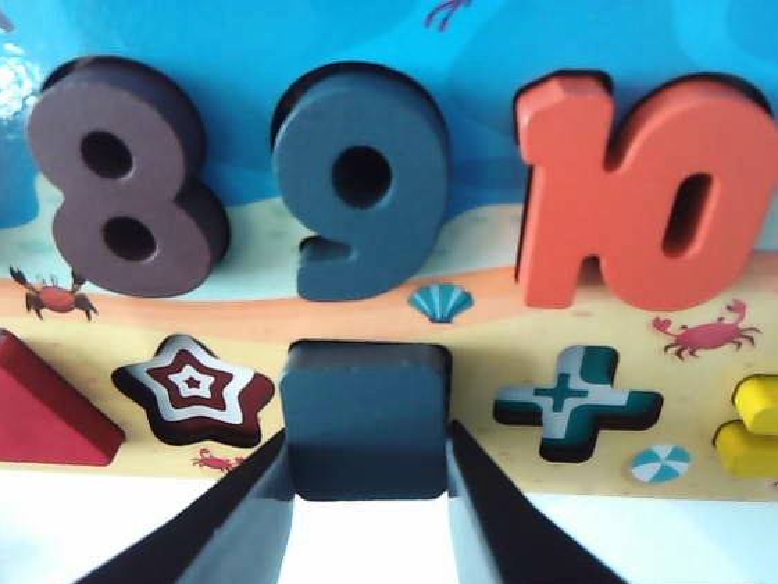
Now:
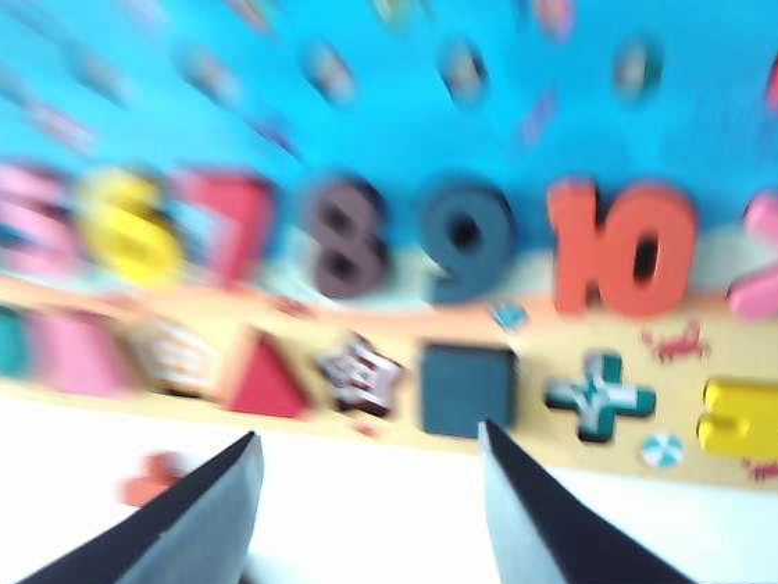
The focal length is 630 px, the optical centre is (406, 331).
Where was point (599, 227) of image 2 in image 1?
[615, 159]
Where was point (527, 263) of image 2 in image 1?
[476, 220]
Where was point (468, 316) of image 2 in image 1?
[372, 303]
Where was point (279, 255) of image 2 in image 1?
[5, 213]
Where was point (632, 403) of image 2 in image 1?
[625, 411]
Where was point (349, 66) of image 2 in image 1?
out of view
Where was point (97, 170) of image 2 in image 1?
out of view
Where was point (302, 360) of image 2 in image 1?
[96, 376]
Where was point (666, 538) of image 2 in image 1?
[648, 557]
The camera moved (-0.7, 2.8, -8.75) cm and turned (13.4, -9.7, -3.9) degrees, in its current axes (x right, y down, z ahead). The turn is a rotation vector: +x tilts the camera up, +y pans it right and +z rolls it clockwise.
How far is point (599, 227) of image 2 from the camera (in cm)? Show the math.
Same point in image 1: (615, 159)
Lens distortion: small
Without the rotation = (615, 159) rotated by (-13.4, 9.7, 3.9) degrees = (739, 322)
Parallax in x = 739 − 599 = 140 px
Pixels from centre = 739 − 406 = 333 px
Depth = (focal length × move right − pixels from centre × move ahead) / parallax = (630 × (-0.7) − 333 × (-8.75)) / 140 = (-441 − (-2913.75)) / 140 = 2472.75 / 140 = 17.7 cm
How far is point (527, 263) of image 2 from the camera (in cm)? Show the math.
Same point in image 1: (476, 220)
Lens distortion: small
Without the rotation = (476, 220) rotated by (-13.4, 9.7, 3.9) degrees = (588, 376)
Parallax in y = 376 − 263 = 113 px
Pixels from centre = 376 − 331 = 45 px
Depth = (focal length × move down − pixels from centre × move ahead) / parallax = (630 × 2.8 − 45 × (-8.75)) / 113 = (1764 − (-393.75)) / 113 = 2157.75 / 113 = 19.1 cm
